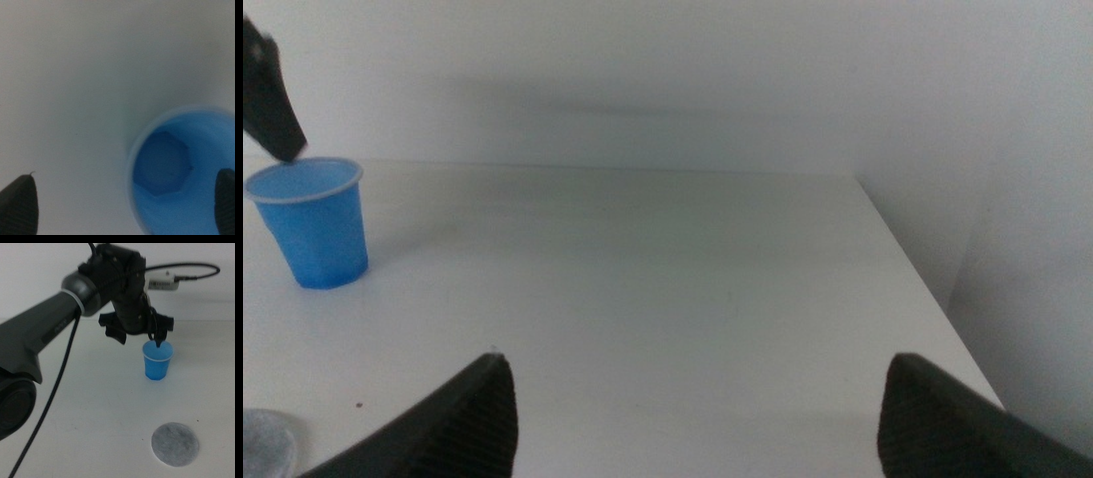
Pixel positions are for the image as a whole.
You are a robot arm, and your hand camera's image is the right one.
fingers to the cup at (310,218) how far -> 36.9 centimeters
